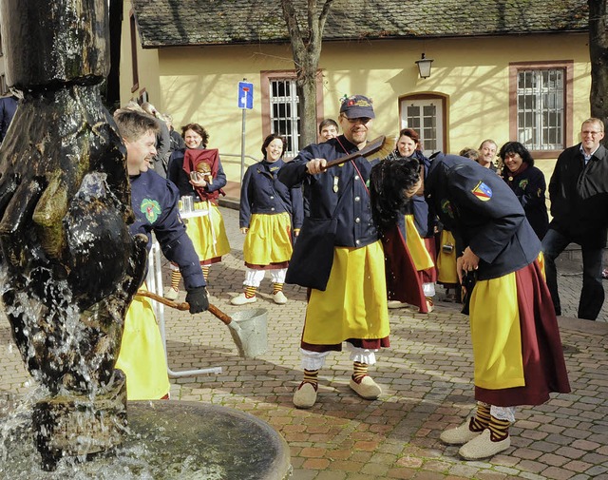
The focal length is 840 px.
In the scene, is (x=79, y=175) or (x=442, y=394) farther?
(x=442, y=394)

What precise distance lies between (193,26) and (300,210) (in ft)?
40.8

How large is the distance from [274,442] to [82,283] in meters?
0.79

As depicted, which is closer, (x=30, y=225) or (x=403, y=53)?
(x=30, y=225)

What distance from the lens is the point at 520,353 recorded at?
446 centimetres

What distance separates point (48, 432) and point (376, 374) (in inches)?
163

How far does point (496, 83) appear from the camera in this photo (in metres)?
21.7

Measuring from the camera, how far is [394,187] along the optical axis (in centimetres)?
547

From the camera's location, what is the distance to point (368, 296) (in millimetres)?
5594

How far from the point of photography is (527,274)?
4516 mm

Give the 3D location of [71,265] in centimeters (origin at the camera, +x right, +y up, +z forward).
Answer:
(-64, -7, 230)

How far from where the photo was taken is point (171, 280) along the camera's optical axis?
10.2m

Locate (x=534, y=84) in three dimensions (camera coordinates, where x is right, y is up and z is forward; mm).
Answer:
(6097, 4123, 22234)

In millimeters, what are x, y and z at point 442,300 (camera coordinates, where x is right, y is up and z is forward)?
(1569, -690, 9539)

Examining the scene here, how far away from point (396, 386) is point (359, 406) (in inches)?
20.2

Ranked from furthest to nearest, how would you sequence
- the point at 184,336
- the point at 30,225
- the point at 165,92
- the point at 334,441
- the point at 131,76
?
the point at 131,76, the point at 165,92, the point at 184,336, the point at 334,441, the point at 30,225

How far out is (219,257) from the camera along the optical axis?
396 inches

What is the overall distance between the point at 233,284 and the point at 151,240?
5.33 m

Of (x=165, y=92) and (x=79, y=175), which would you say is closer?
(x=79, y=175)

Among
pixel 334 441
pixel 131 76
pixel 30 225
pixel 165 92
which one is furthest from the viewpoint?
pixel 131 76

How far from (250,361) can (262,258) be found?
290cm

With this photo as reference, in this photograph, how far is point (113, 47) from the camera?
284 cm

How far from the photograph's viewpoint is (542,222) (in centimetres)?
915
